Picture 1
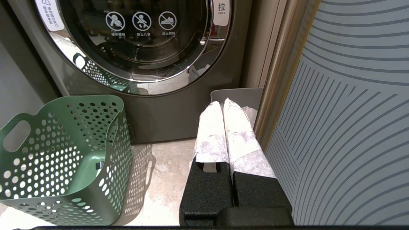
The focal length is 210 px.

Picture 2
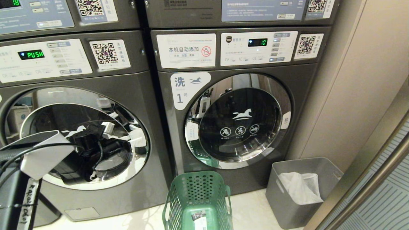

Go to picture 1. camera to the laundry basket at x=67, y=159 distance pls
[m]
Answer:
0.787 metres
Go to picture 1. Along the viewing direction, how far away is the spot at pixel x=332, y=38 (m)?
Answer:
0.258 metres
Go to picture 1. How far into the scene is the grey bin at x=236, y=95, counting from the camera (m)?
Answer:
0.800 metres
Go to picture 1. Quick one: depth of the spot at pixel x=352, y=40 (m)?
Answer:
0.237 metres
